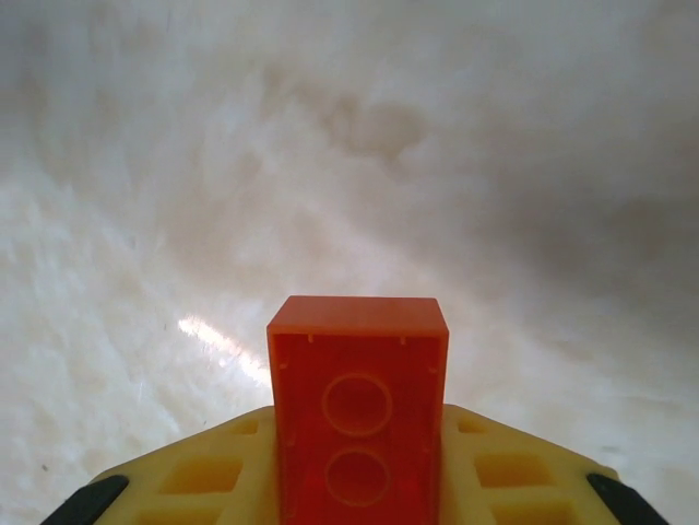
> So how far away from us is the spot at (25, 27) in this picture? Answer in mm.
213 mm
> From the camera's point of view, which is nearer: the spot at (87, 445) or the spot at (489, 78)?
the spot at (489, 78)
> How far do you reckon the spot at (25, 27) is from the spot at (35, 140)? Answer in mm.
56 mm
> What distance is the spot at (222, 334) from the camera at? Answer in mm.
199 mm
